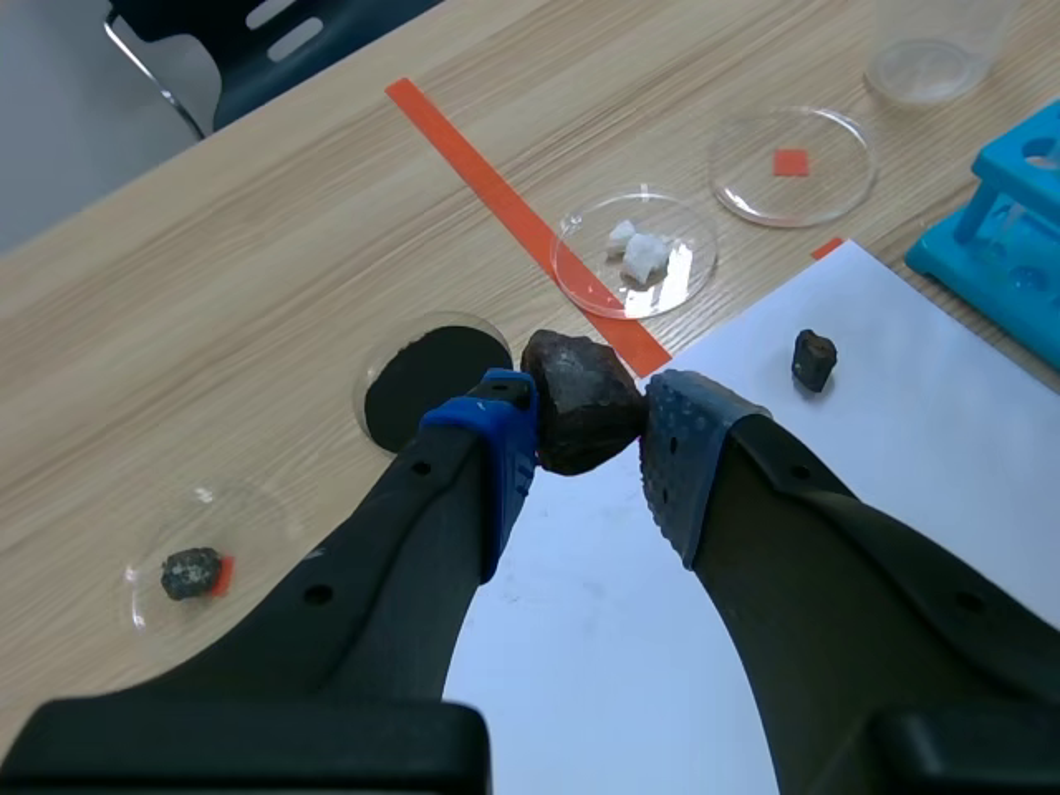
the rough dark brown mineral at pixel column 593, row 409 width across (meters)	0.021
